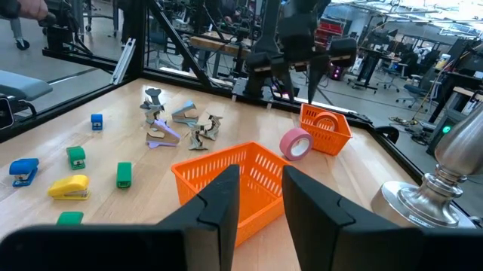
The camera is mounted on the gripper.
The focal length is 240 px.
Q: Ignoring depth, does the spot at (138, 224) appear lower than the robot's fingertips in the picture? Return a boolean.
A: True.
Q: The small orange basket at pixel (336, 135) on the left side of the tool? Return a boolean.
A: false
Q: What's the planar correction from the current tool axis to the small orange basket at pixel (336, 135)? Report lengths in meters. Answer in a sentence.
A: To line the gripper up with the small orange basket at pixel (336, 135) in its own frame, it should move 0.192m right and 0.126m down.
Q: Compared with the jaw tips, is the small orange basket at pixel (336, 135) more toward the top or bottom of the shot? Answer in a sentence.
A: The small orange basket at pixel (336, 135) is nearer the top of the shot than the jaw tips.
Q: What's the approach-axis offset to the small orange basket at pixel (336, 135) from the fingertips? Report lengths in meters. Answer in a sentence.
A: The forward distance from the fingertips along the gripper's pointing direction to the small orange basket at pixel (336, 135) is 0.384m.
